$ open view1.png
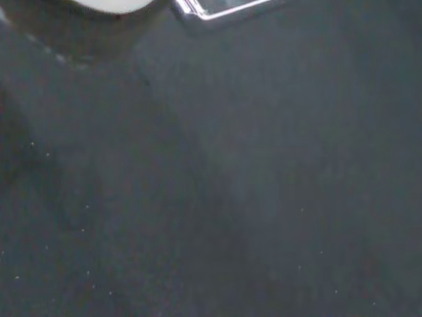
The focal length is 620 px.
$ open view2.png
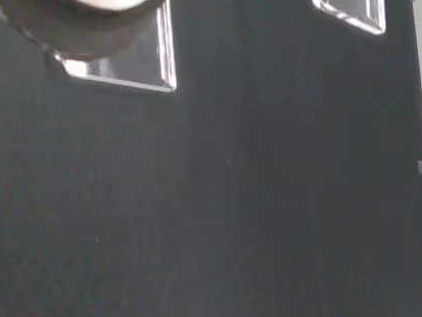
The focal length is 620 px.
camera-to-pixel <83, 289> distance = 378mm
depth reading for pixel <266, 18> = 559mm
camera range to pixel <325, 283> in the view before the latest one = 338mm
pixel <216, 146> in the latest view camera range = 487mm
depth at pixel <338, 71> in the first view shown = 416mm
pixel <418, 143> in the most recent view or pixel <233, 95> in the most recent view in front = pixel <233, 95> in the most recent view
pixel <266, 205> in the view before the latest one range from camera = 342mm
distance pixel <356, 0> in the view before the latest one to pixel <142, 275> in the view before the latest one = 273mm
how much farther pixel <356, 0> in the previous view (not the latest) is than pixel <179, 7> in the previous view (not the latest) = 83mm
